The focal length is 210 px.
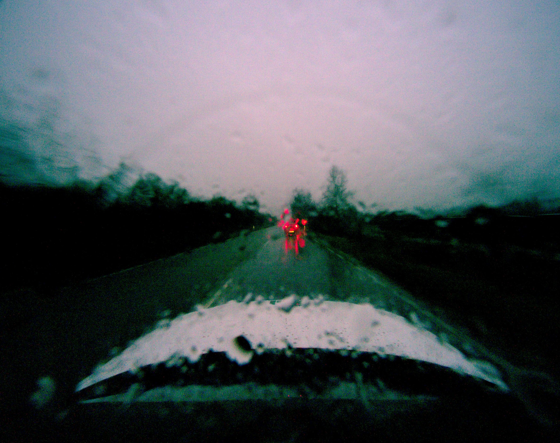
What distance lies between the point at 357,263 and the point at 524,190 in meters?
5.29

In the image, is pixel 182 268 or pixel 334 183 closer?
pixel 182 268

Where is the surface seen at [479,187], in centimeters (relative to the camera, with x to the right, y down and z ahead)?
(696, -115, 745)

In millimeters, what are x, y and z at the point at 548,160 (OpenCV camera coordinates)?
(7731, -1719, 6134)

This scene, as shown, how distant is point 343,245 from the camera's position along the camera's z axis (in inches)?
503

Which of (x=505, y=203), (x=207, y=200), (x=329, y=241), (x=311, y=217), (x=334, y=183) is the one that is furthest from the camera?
(x=311, y=217)

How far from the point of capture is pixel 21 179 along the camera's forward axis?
9.22 meters

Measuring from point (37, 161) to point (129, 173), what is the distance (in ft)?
28.1

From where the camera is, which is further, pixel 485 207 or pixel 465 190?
pixel 465 190

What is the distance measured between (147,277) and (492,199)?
455 inches

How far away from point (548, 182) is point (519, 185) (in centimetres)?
62

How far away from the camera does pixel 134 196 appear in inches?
696

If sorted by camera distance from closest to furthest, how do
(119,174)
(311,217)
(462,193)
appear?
(462,193) → (119,174) → (311,217)

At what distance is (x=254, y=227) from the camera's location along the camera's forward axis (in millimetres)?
38540

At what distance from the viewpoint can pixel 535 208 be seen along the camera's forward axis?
6.09 metres

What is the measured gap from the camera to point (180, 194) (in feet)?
72.0

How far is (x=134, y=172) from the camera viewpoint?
704 inches

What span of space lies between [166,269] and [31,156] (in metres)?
8.27

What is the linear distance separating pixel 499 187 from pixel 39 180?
18170 mm

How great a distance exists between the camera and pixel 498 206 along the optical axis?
732 centimetres

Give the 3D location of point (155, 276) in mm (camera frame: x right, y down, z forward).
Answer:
(-3786, 1632, 6152)

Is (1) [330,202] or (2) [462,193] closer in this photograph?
(2) [462,193]

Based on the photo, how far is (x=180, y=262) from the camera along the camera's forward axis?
27.0ft
